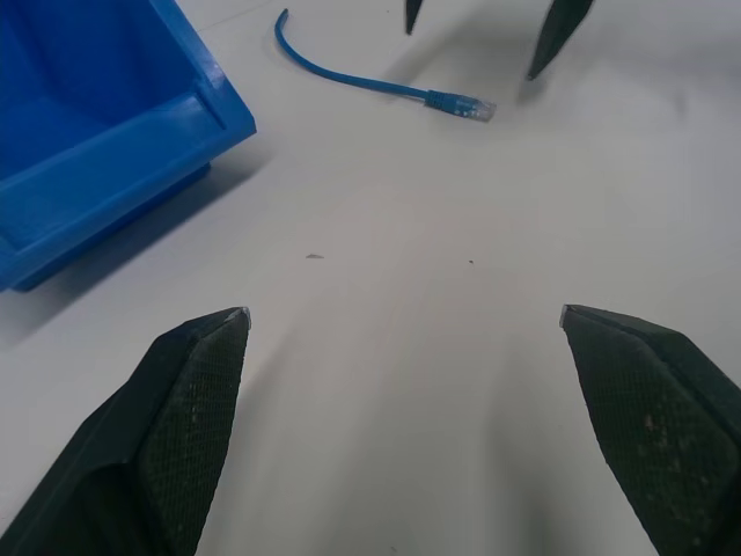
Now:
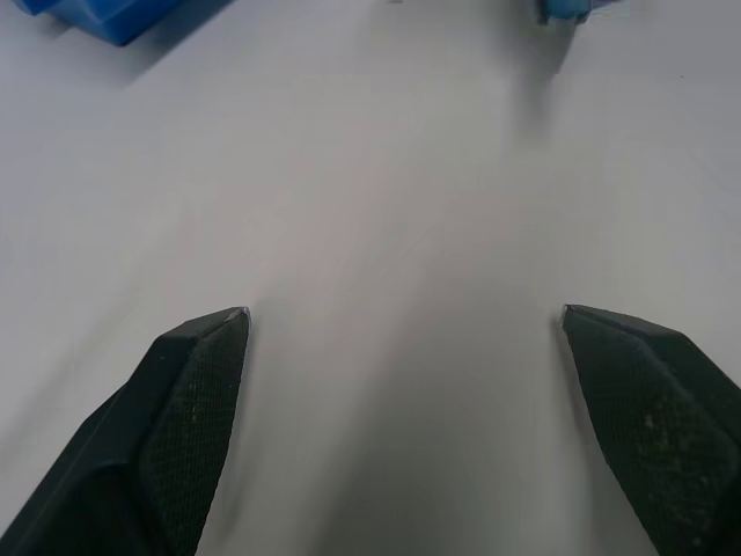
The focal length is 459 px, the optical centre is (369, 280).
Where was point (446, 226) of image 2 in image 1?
[350, 532]
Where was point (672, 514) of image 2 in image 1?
on the gripper
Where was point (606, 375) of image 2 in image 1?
on the gripper
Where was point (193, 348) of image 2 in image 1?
on the gripper
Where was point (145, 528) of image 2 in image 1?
on the gripper
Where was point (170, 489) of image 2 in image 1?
on the gripper
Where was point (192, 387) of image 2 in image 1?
on the gripper
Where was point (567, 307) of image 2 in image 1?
on the gripper
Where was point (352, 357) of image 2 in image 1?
out of view
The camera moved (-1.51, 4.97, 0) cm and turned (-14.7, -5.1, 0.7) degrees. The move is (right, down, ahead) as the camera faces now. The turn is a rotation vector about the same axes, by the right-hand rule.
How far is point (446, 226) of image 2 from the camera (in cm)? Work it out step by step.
Same point in image 1: (350, 532)
Lens distortion: small
With the camera's turn undone = (350, 532) rotated by (14.7, 5.1, -0.7) degrees = (393, 395)
Disparity in y = 395 - 226 = 169 px
Pixels from centre = 395 - 280 = 115 px
Depth = (focal length * move down - pixels from centre * move ahead) / disparity = (459 * 4.97 - 115 * 0) / 169 = (2281.23 - 0) / 169 = 2281.23 / 169 = 13.5 cm
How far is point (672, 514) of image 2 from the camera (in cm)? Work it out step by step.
Same point in image 1: it moves with the camera, so can't triangulate
Depth by eye: about 6.4 cm
